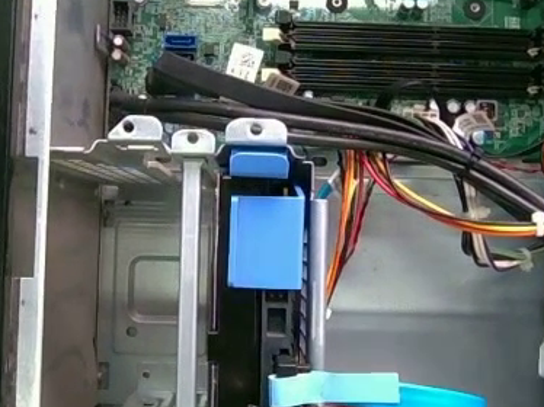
Depth reading at the surface at 162,295? Answer in centimetres. Just the number. 31
Depth reading at the drive cage at 131,284? Answer in centimetres. Just the number. 31
Depth reading at the surface at 51,16? Answer in centimetres. Just the number. 15
Depth reading at the surface at 77,175? Answer in centimetres. Just the number. 25
Depth reading at the surface at 509,140? Answer in centimetres. Just the number. 31
Depth reading at the surface at 108,401? Answer in centimetres. Just the number. 30
Distance, the surface at 77,175 to the drive cage at 131,284? Answer in centimetres. Just the number. 8
